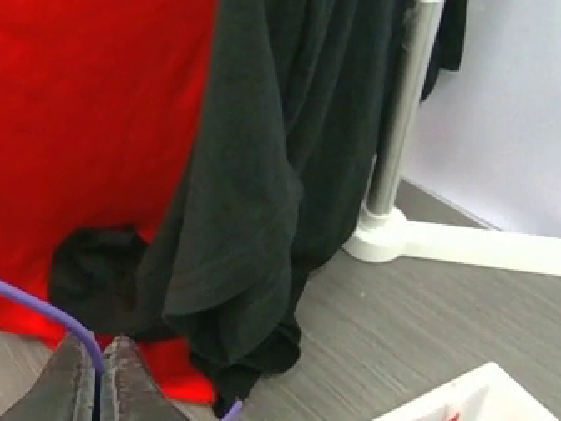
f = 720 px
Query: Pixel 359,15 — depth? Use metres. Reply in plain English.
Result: That's 0.460 meters.
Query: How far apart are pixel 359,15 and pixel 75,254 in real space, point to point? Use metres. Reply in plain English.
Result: approx 0.317 meters
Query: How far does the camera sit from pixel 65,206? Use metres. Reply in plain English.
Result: It's about 0.581 meters away.
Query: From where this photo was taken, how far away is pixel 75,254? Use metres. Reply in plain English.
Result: The depth is 0.623 meters.
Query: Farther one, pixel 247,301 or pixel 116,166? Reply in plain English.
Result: Pixel 116,166 is the farther one.
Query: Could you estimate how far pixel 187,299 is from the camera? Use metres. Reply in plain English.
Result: Looks like 0.340 meters.
